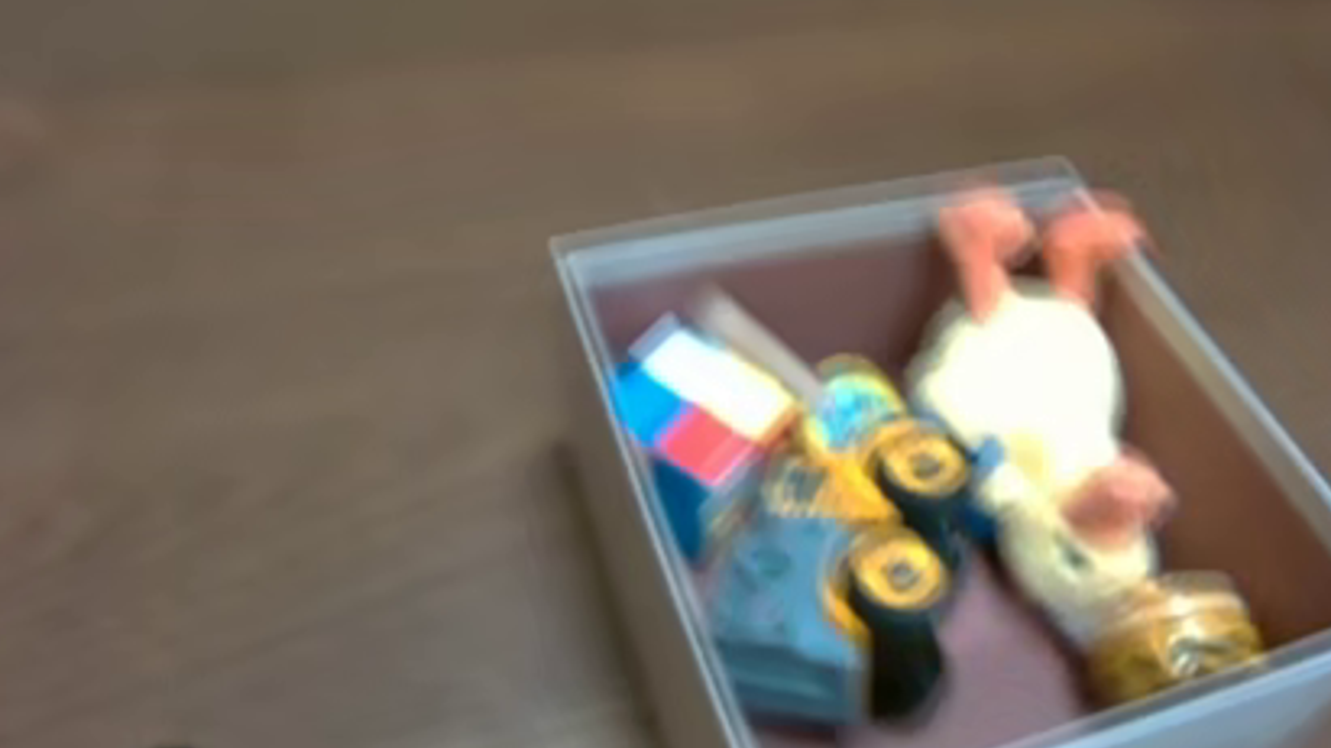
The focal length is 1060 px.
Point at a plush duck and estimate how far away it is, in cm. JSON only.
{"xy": [1015, 367], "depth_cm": 35.5}
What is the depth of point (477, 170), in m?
0.492
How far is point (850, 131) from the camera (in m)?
0.542
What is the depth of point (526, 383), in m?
0.415
